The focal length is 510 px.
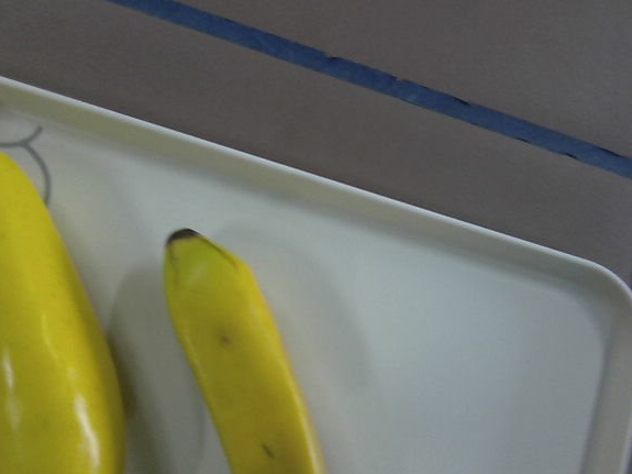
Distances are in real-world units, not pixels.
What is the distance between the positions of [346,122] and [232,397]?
0.441 feet

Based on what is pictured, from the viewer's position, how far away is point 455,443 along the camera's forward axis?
0.229 m

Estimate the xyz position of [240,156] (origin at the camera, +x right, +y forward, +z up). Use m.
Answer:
(-0.034, 0.230, 0.036)

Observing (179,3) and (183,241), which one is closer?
(183,241)

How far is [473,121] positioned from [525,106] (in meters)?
0.031

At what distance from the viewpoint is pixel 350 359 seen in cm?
22.7

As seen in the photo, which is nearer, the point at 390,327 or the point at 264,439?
the point at 264,439

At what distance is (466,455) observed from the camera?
9.01 inches

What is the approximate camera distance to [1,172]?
18.9cm

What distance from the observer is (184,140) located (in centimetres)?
22.7

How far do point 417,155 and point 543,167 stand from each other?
6.7 cm

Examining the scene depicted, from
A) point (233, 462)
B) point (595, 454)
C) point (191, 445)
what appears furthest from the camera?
point (595, 454)

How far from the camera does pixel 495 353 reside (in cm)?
23.6

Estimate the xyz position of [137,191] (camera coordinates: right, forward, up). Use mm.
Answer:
(-78, 224, 20)

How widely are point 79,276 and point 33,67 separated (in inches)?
3.71

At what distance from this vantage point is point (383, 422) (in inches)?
8.89

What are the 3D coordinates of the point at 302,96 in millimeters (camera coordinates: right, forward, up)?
(-6, 242, 67)

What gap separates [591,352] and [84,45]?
275mm

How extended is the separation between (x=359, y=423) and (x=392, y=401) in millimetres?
18

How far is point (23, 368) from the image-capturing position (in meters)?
0.171

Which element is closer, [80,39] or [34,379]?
[34,379]

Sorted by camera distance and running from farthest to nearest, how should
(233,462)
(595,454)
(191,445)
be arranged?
(595,454)
(191,445)
(233,462)

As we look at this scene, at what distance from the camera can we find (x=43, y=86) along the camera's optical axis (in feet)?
0.737
